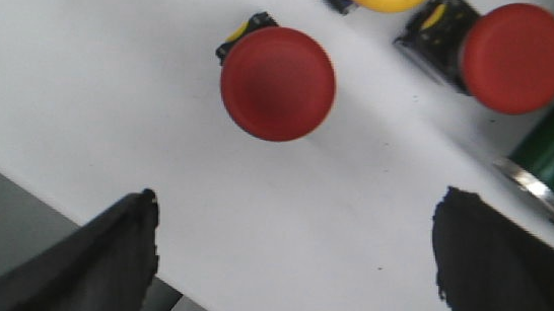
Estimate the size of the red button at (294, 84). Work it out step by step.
Real span: about 3.8 cm
Opposite edges: (221, 84), (335, 84)
Span in pixels = 335 - 221 = 114 px
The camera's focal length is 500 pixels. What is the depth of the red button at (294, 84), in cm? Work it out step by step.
Depth = focal length * real span / span in pixels = 500 * 3.8 / 114 = 16.7 cm
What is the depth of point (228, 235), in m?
0.251
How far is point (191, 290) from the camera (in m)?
0.255
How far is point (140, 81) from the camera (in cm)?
23.1
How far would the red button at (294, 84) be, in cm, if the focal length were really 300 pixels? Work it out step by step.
Depth = focal length * real span / span in pixels = 300 * 3.8 / 114 = 10.0 cm
